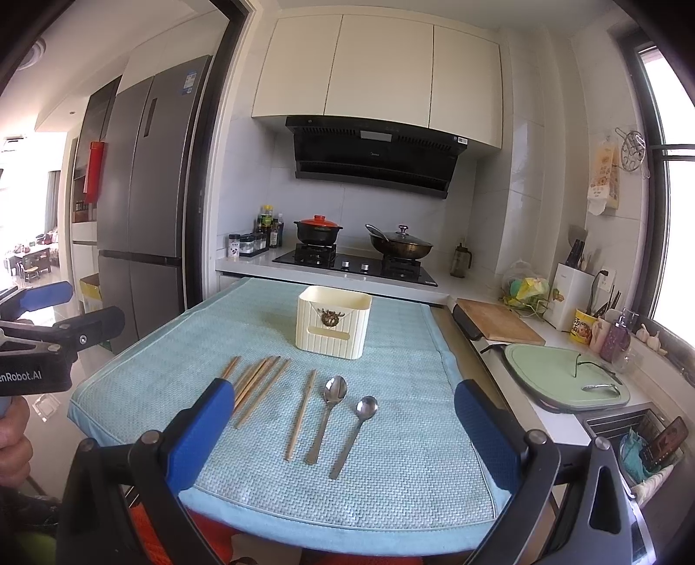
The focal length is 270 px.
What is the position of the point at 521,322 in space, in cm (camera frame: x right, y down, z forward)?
(60.0, 7.1, 75.4)

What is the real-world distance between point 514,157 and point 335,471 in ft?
4.293

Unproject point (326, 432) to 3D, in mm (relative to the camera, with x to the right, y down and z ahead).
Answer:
(-27, 209, 391)

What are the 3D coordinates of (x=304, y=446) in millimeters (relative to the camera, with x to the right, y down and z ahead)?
(-58, 217, 356)

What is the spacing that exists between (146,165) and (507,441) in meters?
1.564

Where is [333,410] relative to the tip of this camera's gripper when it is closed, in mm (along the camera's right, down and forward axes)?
(-18, 156, 316)

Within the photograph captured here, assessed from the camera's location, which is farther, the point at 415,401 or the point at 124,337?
the point at 124,337

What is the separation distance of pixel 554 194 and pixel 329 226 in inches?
42.65

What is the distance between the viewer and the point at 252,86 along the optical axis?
959 millimetres

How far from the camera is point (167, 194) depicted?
38.78 inches

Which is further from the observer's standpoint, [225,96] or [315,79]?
[315,79]

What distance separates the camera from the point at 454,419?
437 millimetres

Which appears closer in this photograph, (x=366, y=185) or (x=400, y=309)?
(x=400, y=309)

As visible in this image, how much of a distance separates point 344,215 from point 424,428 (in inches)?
53.71

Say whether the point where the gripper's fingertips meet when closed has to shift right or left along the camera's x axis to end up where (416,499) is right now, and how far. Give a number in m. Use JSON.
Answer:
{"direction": "right", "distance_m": 0.097}

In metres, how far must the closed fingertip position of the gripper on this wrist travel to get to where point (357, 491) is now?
0.264

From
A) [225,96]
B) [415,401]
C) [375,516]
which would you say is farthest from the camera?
[225,96]

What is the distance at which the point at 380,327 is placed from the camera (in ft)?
2.629

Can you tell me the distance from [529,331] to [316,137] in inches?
52.06

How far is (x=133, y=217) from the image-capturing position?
3.438ft

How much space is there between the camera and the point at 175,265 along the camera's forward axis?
108.8 centimetres

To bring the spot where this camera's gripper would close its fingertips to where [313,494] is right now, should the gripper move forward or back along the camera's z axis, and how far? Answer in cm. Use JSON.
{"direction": "forward", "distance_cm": 14.4}

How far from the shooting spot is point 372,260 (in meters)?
1.497

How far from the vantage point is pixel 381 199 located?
1.501m

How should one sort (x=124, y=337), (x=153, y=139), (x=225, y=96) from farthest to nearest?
(x=124, y=337), (x=153, y=139), (x=225, y=96)

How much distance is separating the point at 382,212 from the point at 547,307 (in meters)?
1.050

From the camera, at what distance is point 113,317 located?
0.375ft
